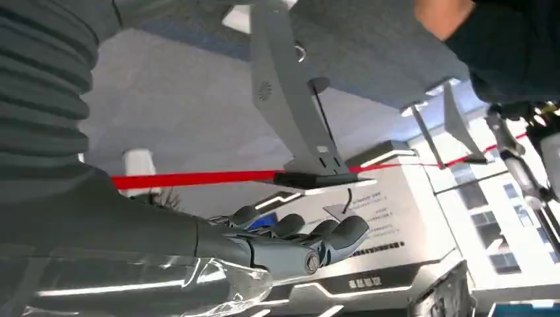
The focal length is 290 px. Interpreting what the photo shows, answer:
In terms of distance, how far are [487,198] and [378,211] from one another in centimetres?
190.5

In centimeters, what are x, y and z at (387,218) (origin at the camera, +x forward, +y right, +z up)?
(551.8, 206.5, -113.3)

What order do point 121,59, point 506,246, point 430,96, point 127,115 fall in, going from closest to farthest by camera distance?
1. point 121,59
2. point 127,115
3. point 430,96
4. point 506,246

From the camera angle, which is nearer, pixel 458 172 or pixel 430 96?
pixel 430 96

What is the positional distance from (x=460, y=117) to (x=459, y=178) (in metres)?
2.836

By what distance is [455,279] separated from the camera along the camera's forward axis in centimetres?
290.4

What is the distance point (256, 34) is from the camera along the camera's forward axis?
1.379m

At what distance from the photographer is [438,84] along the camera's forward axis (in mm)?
3410

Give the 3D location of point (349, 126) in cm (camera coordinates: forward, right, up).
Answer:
(405.6, 97.9, 48.2)

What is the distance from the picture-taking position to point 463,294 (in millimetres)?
2980

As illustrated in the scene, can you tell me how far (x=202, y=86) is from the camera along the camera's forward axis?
2.101 meters

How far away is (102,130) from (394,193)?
16.002ft

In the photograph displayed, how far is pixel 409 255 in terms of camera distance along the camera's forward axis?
16.995 feet

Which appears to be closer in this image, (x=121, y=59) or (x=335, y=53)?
(x=121, y=59)

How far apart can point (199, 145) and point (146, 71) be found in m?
1.421

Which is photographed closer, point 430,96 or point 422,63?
point 422,63

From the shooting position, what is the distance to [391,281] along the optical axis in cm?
537.8

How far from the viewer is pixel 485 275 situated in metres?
5.020

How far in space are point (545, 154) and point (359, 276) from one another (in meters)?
4.997

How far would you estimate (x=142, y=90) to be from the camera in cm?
193.2

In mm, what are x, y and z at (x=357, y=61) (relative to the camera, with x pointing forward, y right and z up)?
(2392, 646, 829)

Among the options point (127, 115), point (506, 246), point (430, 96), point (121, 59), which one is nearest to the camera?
point (121, 59)

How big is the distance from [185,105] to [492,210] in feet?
18.049
